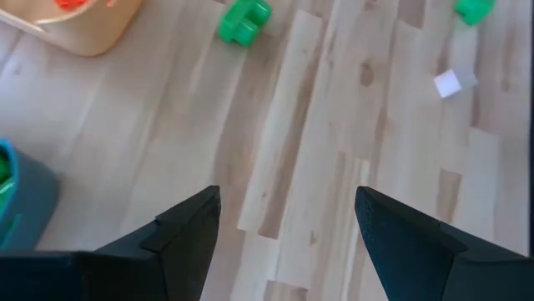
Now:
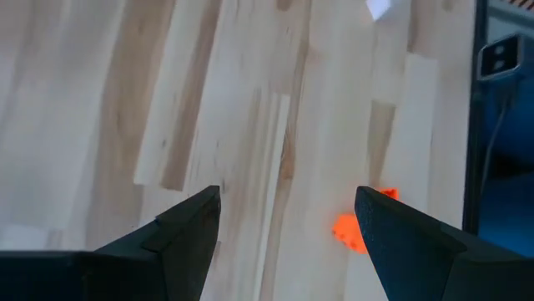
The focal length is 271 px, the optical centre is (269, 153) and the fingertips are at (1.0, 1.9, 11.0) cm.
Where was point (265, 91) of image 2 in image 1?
[349, 156]
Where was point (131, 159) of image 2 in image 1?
[237, 207]
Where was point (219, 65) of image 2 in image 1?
[311, 131]
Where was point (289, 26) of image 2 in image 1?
[370, 99]
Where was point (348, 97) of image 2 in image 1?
[419, 164]
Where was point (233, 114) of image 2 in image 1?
[322, 173]
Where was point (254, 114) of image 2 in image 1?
[340, 175]
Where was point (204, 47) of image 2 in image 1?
[300, 115]
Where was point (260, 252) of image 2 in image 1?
out of view
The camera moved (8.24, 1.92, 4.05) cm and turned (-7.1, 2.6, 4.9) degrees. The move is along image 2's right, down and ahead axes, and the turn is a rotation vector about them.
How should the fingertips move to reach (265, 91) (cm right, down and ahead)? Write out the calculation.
Match in image 1: (349, 156)
Lens distortion: small
Without the rotation = (349, 156) rotated by (7.1, -2.6, -4.9) degrees = (335, 116)
Shift in x = 335 − 265 = 70 px
Pixels from centre = 335 − 269 = 66 px
Depth = (focal length × move right − pixels from centre × move ahead) ÷ shift = (271 × 8.24 − 66 × 4.05) ÷ 70 = (2233.04 − 267.3) ÷ 70 = 1965.74 ÷ 70 = 28.1 cm
Right of the camera = (x − centre x) × depth ÷ focal length = (265 − 269) × 28.1 ÷ 271 = -0.4 cm
Down from the camera = (y − centre y) × depth ÷ focal length = (91 − 153) × 28.1 ÷ 271 = -6.4 cm
Offset = (right, down, depth) − fingertips = (-0.4, -6.4, 28.1) − (1.0, 1.9, 11.0) = (-1.4, -8.3, 17.1) cm
Between the fingers? no
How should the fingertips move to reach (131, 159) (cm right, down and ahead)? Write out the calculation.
Match in image 1: (237, 207)
Lens distortion: small
Without the rotation = (237, 207) rotated by (7.1, -2.6, -4.9) degrees = (228, 176)
Shift in x = 228 − 131 = 97 px
Pixels from centre = 228 − 269 = -41 px
Depth = (focal length × move right − pixels from centre × move ahead) ÷ shift = (271 × 8.24 − (-41) × 4.05) ÷ 97 = (2233.04 − (-166.05)) ÷ 97 = 2399.09 ÷ 97 = 24.7 cm
Right of the camera = (x − centre x) × depth ÷ focal length = (131 − 269) × 24.7 ÷ 271 = -12.6 cm
Down from the camera = (y − centre y) × depth ÷ focal length = (159 − 153) × 24.7 ÷ 271 = 0.5 cm
Offset = (right, down, depth) − fingertips = (-12.6, 0.5, 24.7) − (1.0, 1.9, 11.0) = (-13.6, -1.4, 13.7) cm
Between the fingers? no
